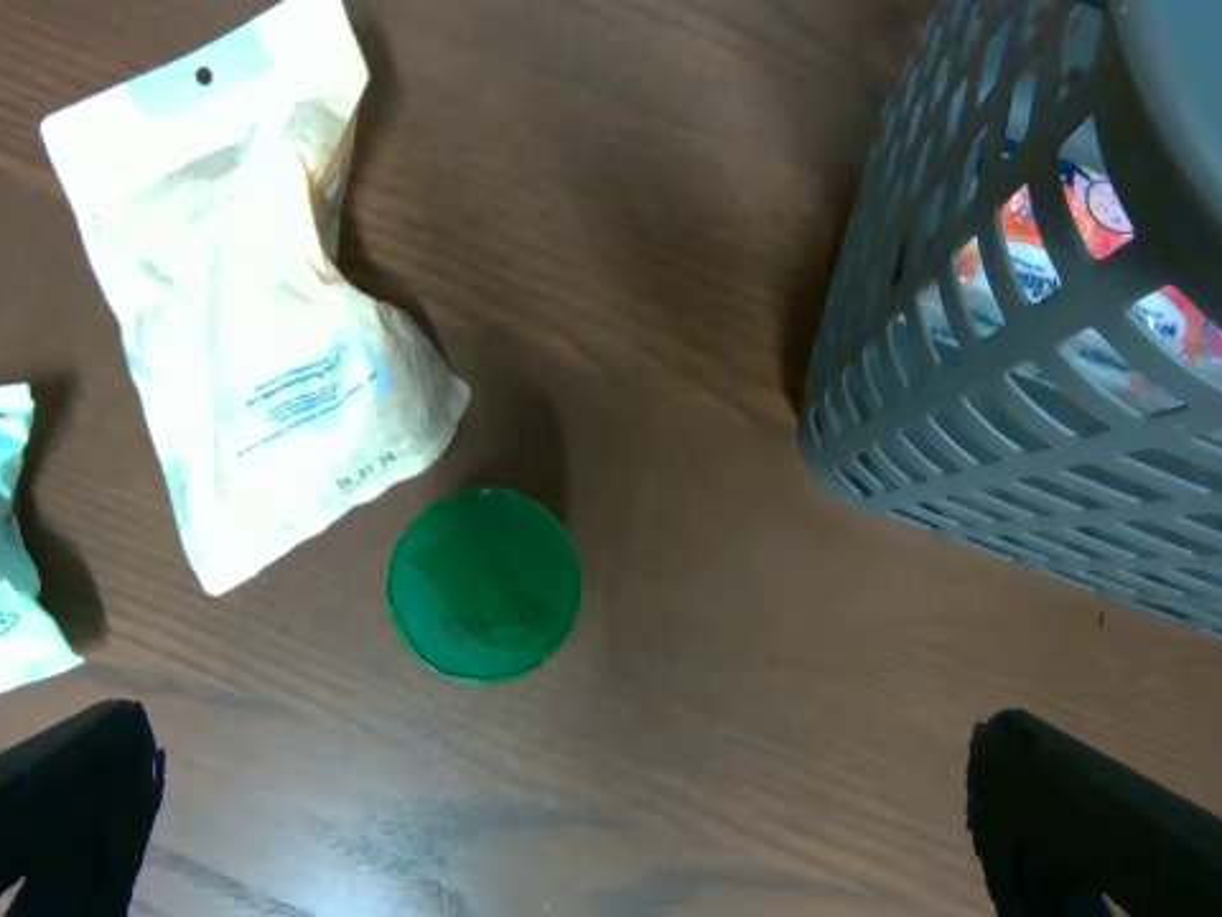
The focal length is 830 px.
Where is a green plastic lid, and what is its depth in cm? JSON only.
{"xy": [484, 564], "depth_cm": 27.7}
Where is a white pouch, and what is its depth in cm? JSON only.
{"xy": [301, 393], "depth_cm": 32.9}
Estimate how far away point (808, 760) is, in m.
0.354
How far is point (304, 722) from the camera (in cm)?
33.7
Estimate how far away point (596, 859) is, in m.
0.337
